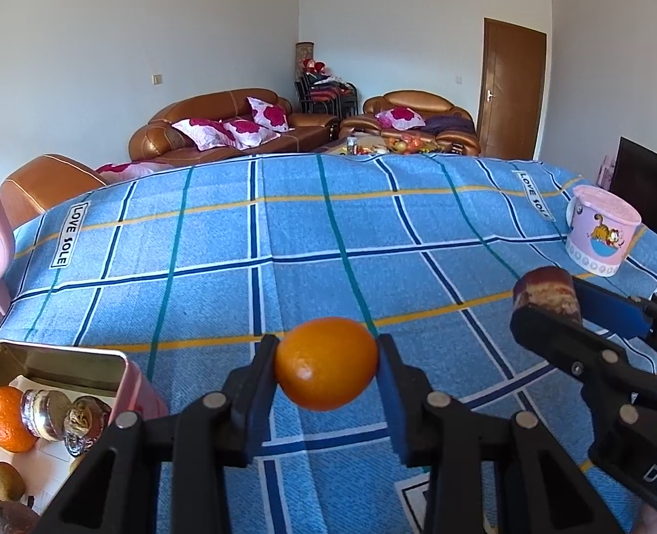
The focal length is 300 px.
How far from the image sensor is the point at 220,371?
0.569 ft

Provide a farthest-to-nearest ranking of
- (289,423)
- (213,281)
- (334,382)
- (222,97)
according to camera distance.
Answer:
1. (222,97)
2. (213,281)
3. (289,423)
4. (334,382)

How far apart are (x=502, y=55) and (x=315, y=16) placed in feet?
8.648

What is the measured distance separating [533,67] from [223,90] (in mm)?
3868

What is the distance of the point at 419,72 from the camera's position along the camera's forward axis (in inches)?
127.48

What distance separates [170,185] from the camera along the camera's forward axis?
1.008ft

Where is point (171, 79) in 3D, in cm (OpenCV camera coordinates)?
(-140.5, -168.1, 205.5)

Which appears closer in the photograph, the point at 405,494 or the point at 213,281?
the point at 405,494

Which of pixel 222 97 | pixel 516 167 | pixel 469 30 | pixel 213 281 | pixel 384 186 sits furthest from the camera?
pixel 469 30

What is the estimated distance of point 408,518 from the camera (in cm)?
10.2

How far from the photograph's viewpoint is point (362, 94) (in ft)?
12.009

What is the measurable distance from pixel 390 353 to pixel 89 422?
0.162 metres

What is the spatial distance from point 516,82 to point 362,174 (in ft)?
13.706

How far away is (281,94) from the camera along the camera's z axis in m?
3.505

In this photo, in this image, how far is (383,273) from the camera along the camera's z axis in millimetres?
253

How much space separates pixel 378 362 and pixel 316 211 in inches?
8.52

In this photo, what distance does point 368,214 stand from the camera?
30.9 centimetres

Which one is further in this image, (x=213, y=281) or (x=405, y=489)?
(x=213, y=281)

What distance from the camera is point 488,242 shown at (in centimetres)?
29.5

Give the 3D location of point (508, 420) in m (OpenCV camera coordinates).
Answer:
(0.053, 0.045, 0.068)

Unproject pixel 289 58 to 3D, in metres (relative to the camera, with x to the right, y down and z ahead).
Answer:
(-0.542, -2.882, 3.428)

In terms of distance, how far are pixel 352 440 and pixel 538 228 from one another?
0.354 meters

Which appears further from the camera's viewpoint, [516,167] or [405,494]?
[516,167]
